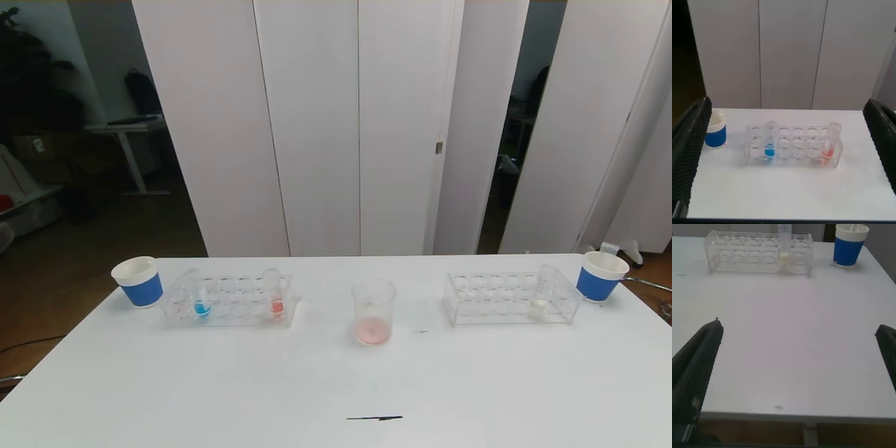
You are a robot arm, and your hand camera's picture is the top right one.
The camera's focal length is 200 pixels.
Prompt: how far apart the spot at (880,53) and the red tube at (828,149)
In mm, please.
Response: It's about 829 mm.

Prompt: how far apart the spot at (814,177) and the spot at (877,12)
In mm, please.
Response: It's about 932 mm.

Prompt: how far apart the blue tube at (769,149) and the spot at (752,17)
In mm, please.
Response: It's about 954 mm.

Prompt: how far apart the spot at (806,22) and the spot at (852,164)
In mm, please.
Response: It's about 964 mm.

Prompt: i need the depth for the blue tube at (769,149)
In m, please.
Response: Depth: 0.494 m.

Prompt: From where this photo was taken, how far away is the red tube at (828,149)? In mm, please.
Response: Around 500 mm.

